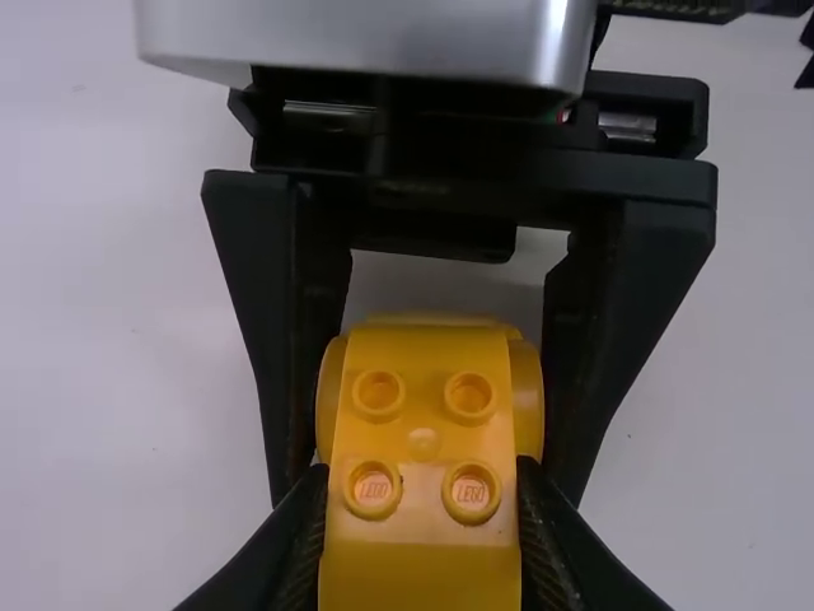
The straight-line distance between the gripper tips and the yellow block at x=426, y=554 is 1.7 centimeters.
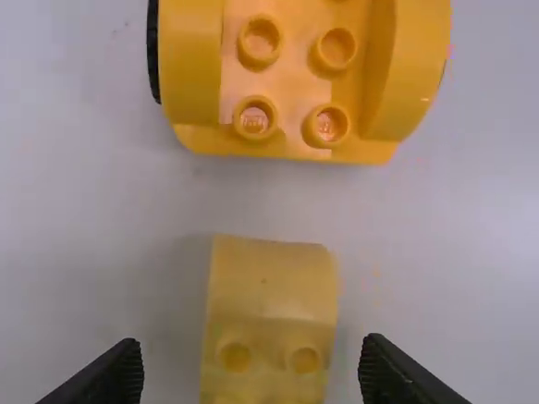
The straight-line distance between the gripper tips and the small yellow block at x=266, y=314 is 2.0 centimeters.
